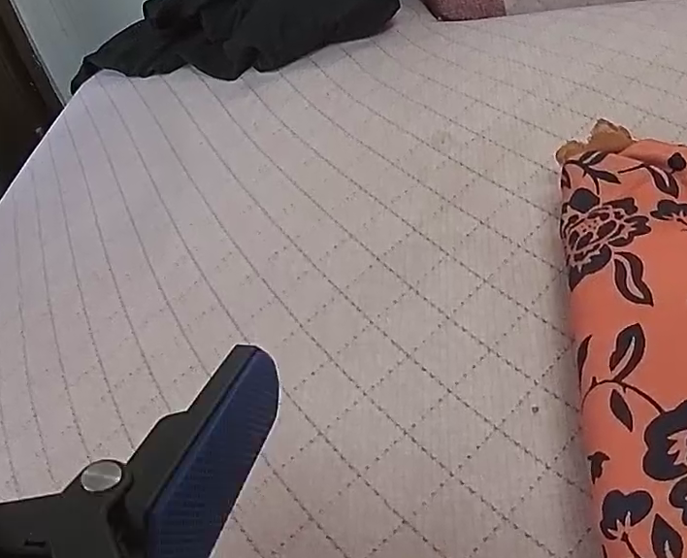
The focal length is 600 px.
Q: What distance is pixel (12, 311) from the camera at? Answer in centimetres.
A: Around 49.0 cm.
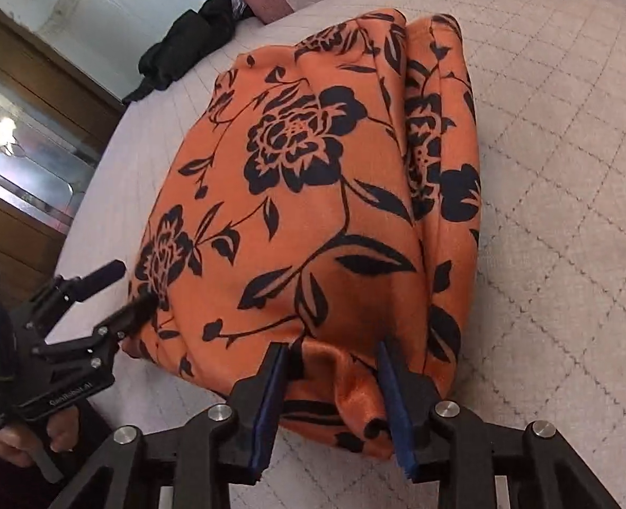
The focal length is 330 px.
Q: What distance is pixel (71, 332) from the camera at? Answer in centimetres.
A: Around 36.9 cm.
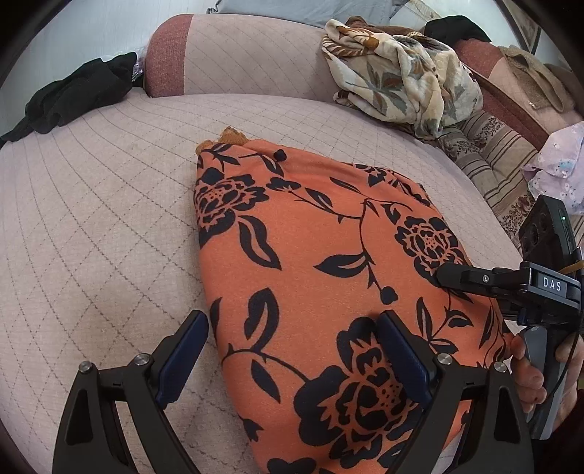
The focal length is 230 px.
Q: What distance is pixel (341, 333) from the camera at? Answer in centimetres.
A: Around 9.3 cm.
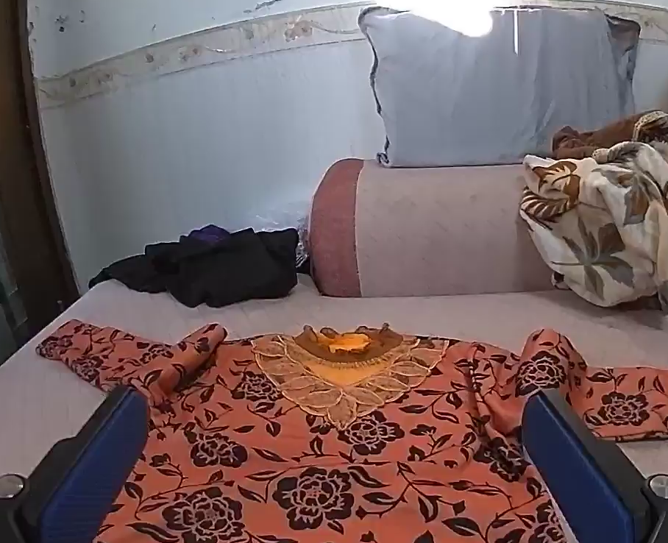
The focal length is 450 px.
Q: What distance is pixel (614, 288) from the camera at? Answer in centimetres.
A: Around 61.4 cm.
